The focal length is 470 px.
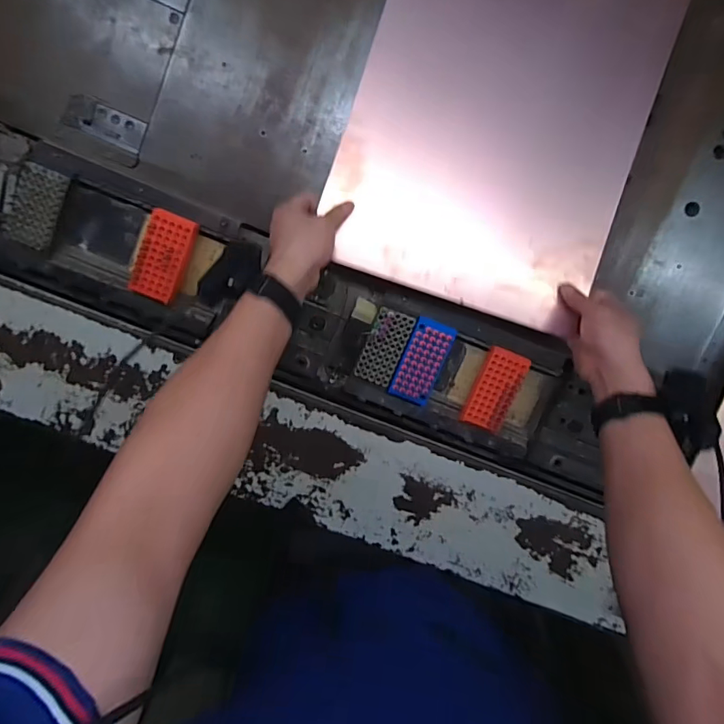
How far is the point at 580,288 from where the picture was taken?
0.559m

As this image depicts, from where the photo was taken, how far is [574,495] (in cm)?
66.0

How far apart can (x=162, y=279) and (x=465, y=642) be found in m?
0.536

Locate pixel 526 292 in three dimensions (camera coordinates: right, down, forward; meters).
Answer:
(0.207, -0.089, 0.570)

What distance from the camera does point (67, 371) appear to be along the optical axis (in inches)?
24.27

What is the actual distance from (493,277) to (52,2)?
2.129ft

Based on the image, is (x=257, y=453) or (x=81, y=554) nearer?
(x=81, y=554)

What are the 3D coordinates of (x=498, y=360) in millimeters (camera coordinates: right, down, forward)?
(187, -6, 633)

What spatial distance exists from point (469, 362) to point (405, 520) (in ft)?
0.763

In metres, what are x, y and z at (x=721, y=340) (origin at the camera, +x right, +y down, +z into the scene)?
(0.497, -0.032, 0.620)

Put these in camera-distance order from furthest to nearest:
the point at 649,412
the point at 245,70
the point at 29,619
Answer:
the point at 245,70, the point at 649,412, the point at 29,619

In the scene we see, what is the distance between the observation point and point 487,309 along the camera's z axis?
0.579m

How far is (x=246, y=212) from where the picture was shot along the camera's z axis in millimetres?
610

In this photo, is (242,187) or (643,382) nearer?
(643,382)

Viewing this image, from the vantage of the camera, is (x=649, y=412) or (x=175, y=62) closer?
(x=649, y=412)

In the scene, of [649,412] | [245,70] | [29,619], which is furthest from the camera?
[245,70]

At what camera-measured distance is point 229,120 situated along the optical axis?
573mm

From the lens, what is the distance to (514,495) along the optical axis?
644mm

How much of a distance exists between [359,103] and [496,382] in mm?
399

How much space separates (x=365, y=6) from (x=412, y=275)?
0.328 meters

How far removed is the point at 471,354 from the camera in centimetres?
68.3

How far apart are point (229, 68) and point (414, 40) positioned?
9.16 inches

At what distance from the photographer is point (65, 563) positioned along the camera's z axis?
30.6 centimetres
